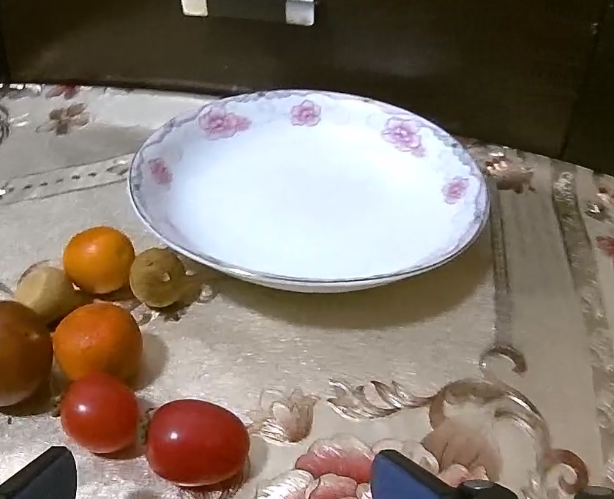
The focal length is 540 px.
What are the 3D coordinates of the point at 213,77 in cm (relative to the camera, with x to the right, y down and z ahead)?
(-6.4, -12.6, 37.7)

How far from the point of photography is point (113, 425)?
16.6 centimetres

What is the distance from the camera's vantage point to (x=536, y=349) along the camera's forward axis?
227mm

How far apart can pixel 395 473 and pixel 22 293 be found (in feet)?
0.584

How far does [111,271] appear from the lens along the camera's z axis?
22.6cm

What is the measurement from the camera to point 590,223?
0.309 meters

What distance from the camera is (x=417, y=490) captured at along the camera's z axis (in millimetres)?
101

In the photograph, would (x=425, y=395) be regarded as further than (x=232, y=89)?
No

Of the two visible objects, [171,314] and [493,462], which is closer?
[493,462]

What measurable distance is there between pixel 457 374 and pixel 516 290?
0.224 feet

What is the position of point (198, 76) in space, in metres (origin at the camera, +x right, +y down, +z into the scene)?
(-0.075, -0.128, 0.378)

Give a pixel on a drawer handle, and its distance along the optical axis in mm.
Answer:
(248, 4), 322 mm

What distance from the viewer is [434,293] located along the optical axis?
0.823ft

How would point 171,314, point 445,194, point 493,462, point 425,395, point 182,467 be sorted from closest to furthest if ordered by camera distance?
point 182,467 → point 493,462 → point 425,395 → point 171,314 → point 445,194

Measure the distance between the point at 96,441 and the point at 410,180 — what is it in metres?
0.216

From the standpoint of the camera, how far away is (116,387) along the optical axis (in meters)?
0.173

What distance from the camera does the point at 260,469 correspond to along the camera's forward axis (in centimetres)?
17.6

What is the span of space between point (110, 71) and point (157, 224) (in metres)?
0.220

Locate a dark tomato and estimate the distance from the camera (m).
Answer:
[0,353], 0.169 m
